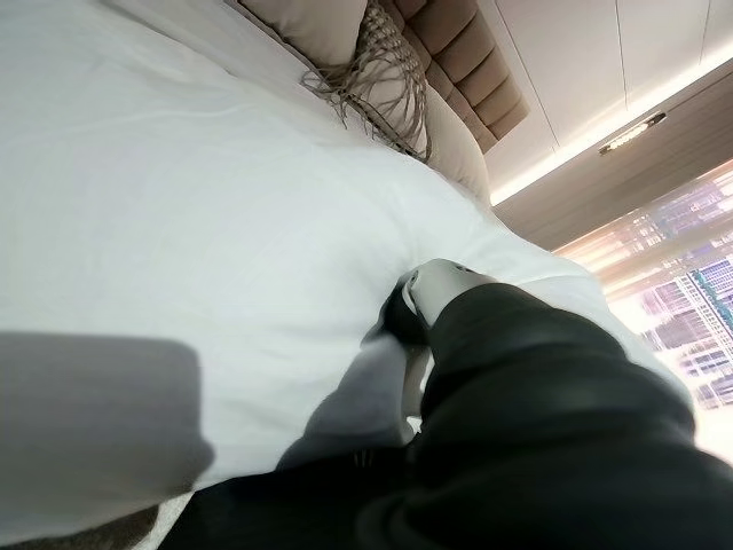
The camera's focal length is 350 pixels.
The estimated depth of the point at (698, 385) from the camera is 144 centimetres.
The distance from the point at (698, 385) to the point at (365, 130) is 168 centimetres.
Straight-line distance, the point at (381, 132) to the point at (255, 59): 46 centimetres.
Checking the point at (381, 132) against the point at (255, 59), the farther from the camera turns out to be the point at (381, 132).
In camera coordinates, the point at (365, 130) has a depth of 89 centimetres.
